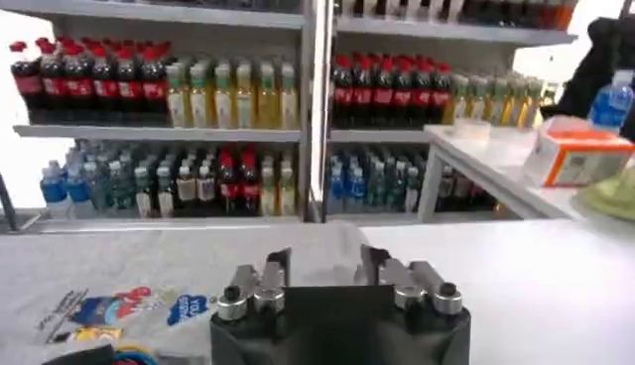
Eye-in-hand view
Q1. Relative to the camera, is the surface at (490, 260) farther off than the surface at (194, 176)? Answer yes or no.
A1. No

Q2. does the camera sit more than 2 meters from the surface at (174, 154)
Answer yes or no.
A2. No

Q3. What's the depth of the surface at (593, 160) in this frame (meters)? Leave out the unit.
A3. 0.604

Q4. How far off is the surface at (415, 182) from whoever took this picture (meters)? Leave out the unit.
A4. 1.265

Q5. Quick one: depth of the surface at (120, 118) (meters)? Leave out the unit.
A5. 1.052

